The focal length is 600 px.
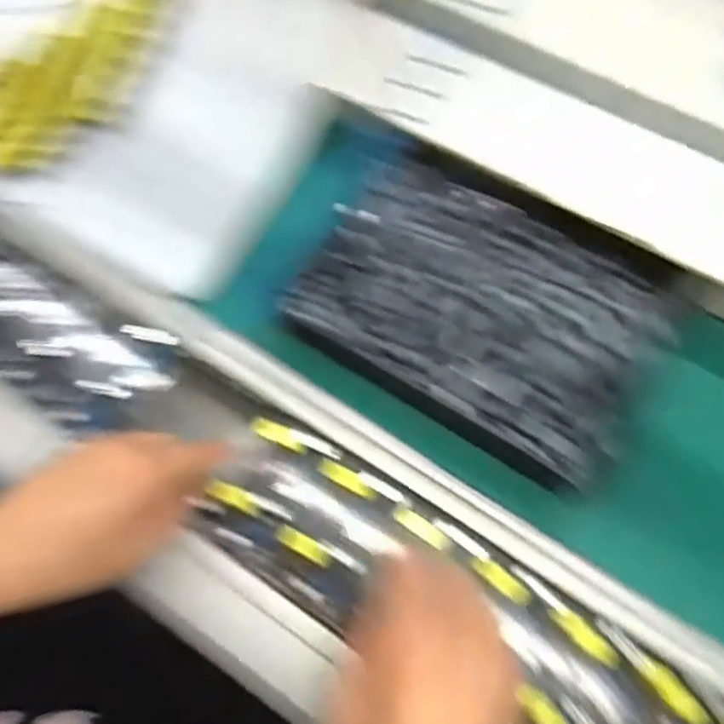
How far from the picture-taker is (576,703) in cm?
32.6

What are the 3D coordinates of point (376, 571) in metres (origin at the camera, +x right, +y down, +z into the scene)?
(0.009, 0.121, 0.348)

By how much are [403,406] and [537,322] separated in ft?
0.335

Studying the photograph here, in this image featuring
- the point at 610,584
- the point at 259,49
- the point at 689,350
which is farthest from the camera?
the point at 259,49

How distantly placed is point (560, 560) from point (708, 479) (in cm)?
10.0

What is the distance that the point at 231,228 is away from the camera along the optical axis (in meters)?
0.420

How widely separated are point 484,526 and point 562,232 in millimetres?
204

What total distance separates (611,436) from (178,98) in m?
0.376

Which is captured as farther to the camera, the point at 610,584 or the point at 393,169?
the point at 393,169

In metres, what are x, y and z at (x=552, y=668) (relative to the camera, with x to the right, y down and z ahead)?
(0.105, 0.169, 0.333)

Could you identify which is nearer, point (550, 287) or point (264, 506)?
point (264, 506)

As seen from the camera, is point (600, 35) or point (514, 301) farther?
point (600, 35)

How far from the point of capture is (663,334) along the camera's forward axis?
385 millimetres

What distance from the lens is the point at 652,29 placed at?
2.189 feet

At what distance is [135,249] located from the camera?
0.429 metres

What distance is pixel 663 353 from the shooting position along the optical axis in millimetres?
380

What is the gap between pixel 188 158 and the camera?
1.414ft

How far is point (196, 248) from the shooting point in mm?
421

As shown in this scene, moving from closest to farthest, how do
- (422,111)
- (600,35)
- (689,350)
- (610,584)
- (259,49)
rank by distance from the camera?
(610,584), (689,350), (259,49), (422,111), (600,35)

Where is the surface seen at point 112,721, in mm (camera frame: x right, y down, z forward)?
(-211, 304, 510)

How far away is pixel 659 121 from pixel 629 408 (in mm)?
422

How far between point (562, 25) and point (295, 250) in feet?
1.693

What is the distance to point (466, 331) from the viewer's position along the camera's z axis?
0.383 meters
